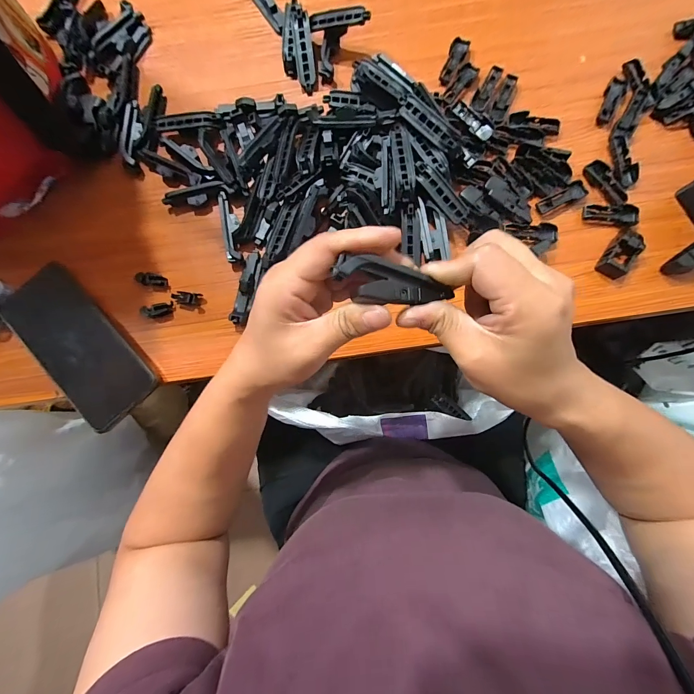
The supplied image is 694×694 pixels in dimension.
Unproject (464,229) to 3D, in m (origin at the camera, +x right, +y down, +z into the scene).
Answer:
(0.117, -0.118, 0.326)

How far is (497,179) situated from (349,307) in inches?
9.66

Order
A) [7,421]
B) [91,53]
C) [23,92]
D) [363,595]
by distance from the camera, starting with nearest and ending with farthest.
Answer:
[363,595] < [23,92] < [91,53] < [7,421]

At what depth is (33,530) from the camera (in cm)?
55.0

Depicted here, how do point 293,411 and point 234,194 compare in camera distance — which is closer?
point 234,194

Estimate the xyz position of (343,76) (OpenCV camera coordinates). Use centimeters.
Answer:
(-0.4, -29.0, 35.0)

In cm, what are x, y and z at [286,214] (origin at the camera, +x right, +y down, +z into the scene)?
(-5.8, -12.7, 31.4)

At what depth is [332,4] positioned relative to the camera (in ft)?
1.178

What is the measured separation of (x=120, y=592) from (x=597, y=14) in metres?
0.682

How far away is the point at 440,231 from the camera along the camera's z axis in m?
0.315

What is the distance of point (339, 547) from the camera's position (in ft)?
0.699

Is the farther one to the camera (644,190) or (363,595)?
(644,190)

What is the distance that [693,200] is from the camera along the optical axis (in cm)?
30.8

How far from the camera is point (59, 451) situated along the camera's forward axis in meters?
0.575

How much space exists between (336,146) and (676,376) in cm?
59.7

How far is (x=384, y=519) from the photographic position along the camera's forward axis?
0.230 meters

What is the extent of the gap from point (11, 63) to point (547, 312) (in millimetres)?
405

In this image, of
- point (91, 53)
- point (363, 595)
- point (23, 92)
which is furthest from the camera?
point (91, 53)

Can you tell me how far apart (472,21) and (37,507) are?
92.3cm

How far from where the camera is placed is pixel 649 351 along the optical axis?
51.6cm

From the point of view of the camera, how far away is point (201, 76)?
1.171 feet

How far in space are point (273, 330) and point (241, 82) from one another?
335 millimetres
